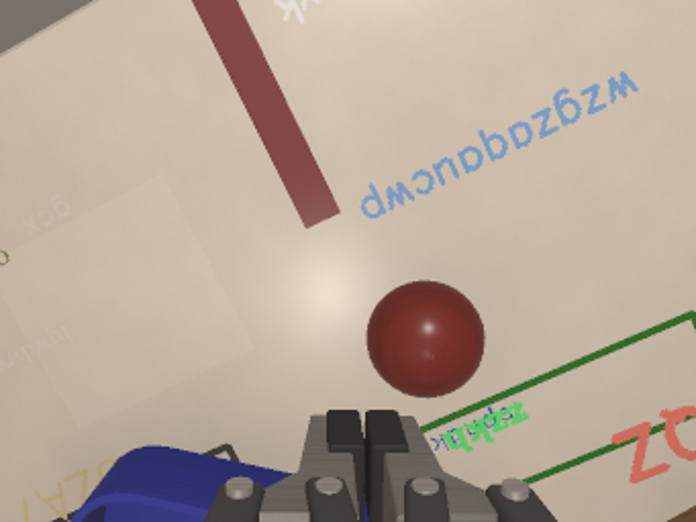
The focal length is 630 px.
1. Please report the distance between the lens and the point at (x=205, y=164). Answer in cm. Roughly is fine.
About 24cm
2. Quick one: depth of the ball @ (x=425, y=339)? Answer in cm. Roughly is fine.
About 21cm
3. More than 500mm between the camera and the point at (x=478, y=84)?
No
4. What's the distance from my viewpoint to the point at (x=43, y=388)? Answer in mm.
About 261mm
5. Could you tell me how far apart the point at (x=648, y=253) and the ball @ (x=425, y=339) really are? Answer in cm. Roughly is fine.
About 10cm
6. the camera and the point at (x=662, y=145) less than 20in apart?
Yes
